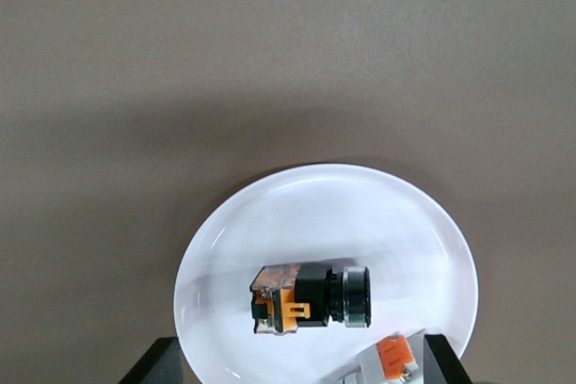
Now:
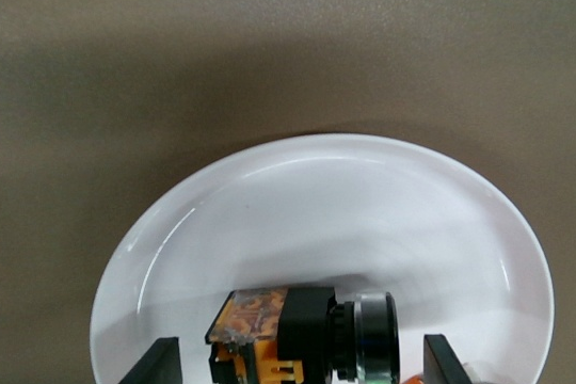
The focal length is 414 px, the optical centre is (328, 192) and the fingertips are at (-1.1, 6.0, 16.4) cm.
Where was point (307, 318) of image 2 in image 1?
[313, 278]
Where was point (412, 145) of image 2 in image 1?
[384, 173]
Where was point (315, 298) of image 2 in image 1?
[318, 269]
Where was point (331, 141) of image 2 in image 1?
[332, 168]
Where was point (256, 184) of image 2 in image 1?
[283, 194]
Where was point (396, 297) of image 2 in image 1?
[371, 269]
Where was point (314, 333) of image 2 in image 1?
[317, 287]
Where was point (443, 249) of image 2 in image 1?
[404, 242]
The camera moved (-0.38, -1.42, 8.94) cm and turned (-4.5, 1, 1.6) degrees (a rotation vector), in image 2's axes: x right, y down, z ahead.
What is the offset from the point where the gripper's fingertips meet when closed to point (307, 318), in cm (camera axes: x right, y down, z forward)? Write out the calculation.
Same point in image 1: (313, 278)
Lens distortion: small
Without the rotation = (313, 278) rotated by (4.5, -1, -1.6) degrees = (308, 245)
Disparity in y = 245 − 318 = -73 px
Pixels from centre = 245 − 192 = 53 px
Depth = (focal length × move down − pixels from centre × move ahead) ÷ disparity = (414 × (-1.42) − 53 × 8.94) ÷ (-73) = (-587.88 − 473.82) ÷ (-73) = -1061.7 ÷ (-73) = 14.5 cm
Right of the camera = (x − centre x) × depth ÷ focal length = (307 − 328) × 14.5 ÷ 414 = -0.7 cm
Down from the camera = (y − centre y) × depth ÷ focal length = (318 − 192) × 14.5 ÷ 414 = 4.4 cm
From the fingertips = (right, down, depth) − fingertips = (-0.7, 4.4, 14.5) − (-1.1, 6.0, 16.4) = (0.4, -1.6, -1.9) cm
Between the fingers? maybe
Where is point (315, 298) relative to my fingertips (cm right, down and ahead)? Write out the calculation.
Same point in image 1: (318, 269)
Lens distortion: small
Without the rotation = (318, 269) rotated by (4.5, -1, -1.6) degrees = (313, 236)
Disparity in y = 236 − 298 = -62 px
Pixels from centre = 236 − 192 = 44 px
Depth = (focal length × move down − pixels from centre × move ahead) ÷ disparity = (414 × (-1.42) − 44 × 8.94) ÷ (-62) = (-587.88 − 393.36) ÷ (-62) = -981.24 ÷ (-62) = 15.8 cm
Right of the camera = (x − centre x) × depth ÷ focal length = (315 − 328) × 15.8 ÷ 414 = -0.5 cm
Down from the camera = (y − centre y) × depth ÷ focal length = (298 − 192) × 15.8 ÷ 414 = 4.0 cm
From the fingertips = (right, down, depth) − fingertips = (-0.5, 4.0, 15.8) − (-1.1, 6.0, 16.4) = (0.6, -2.0, -0.6) cm
Between the fingers? no
